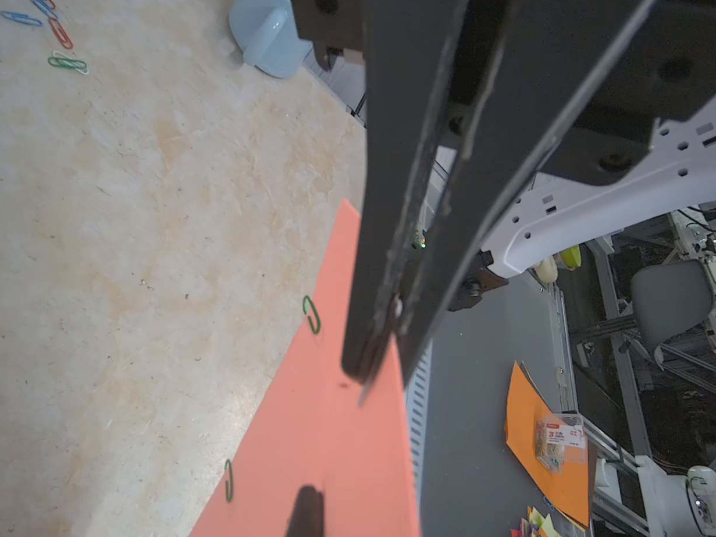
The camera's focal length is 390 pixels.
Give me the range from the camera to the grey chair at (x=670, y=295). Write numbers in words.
one hundred sixty-six centimetres
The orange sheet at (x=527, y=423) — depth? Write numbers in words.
sixty-six centimetres
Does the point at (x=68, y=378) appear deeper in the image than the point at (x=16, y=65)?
no
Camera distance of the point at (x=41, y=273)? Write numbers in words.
twenty-five centimetres
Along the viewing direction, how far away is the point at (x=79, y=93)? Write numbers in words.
thirty-one centimetres
